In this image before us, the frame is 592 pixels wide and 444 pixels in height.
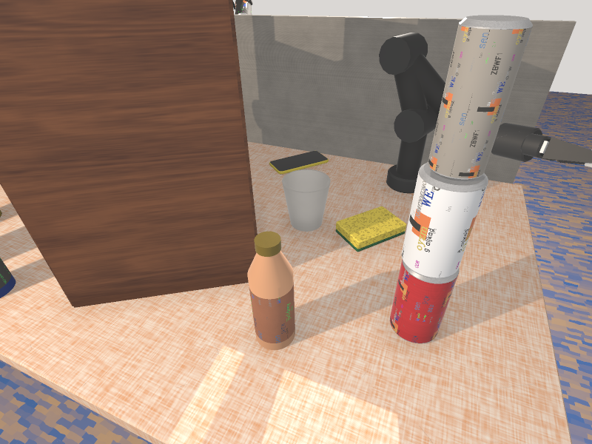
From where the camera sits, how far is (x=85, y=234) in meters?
0.462

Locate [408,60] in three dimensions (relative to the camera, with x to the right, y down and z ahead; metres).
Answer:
(0.212, -0.304, 0.649)

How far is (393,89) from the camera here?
3.097ft

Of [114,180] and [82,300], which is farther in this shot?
[82,300]

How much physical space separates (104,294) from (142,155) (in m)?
0.245

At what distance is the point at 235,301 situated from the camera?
21.04 inches

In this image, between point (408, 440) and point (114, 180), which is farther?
point (114, 180)

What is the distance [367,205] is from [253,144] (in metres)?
0.442

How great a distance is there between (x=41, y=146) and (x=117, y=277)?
20.8 cm

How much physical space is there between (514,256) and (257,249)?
0.481 m

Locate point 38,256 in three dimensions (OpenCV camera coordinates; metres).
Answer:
(-0.469, 0.063, 0.631)

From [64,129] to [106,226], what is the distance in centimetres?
13.3

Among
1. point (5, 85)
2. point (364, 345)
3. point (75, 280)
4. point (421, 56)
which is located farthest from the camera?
point (421, 56)

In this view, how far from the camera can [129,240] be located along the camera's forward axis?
48.0cm

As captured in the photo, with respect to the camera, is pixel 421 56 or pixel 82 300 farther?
pixel 421 56

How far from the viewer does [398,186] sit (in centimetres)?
78.0

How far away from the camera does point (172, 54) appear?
36.1cm

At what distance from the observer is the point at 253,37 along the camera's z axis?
3.344 ft

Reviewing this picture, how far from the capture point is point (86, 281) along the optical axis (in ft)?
1.663

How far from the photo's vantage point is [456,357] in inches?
17.73

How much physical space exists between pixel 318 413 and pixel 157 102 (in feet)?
1.298

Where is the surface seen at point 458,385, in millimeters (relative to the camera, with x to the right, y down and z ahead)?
(197, 199, 419)

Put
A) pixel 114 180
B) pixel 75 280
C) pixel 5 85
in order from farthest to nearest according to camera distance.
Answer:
pixel 75 280, pixel 114 180, pixel 5 85
